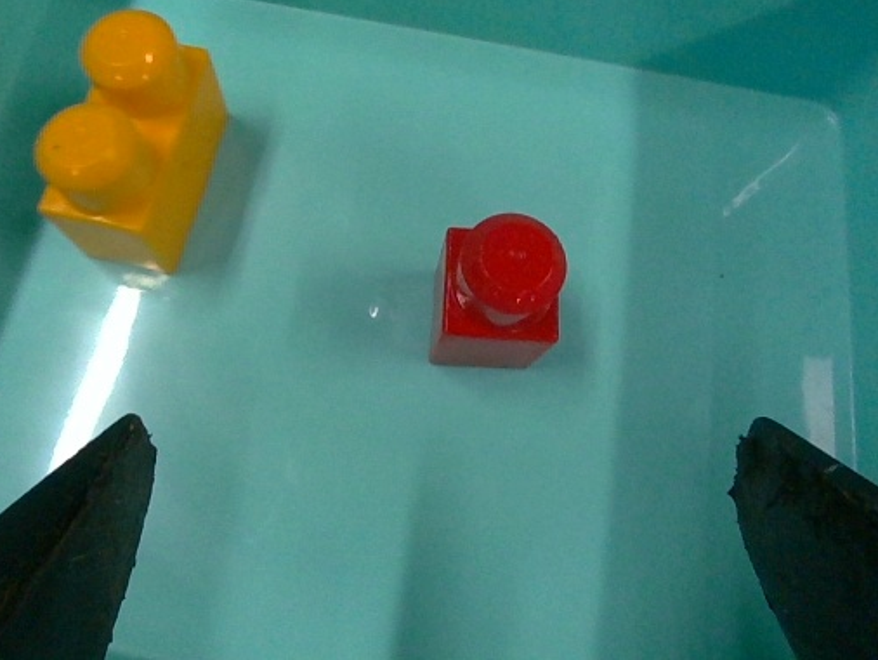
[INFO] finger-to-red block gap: 0.087 meters
